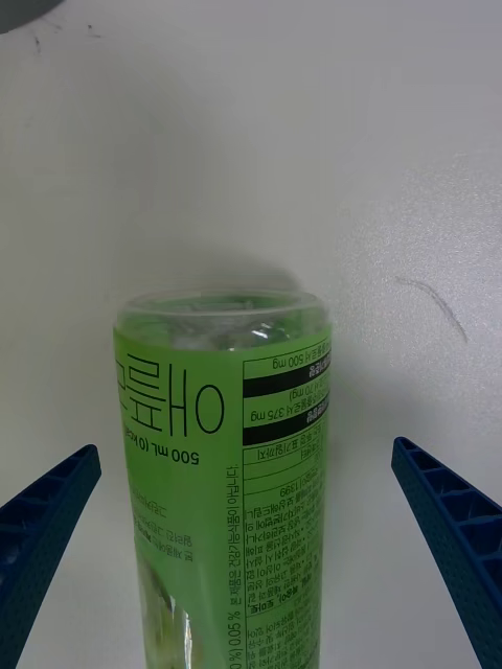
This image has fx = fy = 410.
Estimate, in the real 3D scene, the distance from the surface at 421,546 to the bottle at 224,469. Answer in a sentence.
distance from the surface at 421,546 to the bottle at 224,469 is roughly 10.9 cm
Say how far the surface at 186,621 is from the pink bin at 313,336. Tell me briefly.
I don't see a pink bin.
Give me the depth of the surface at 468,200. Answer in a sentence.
The distance between the camera and the surface at 468,200 comes out to 13.1 cm.
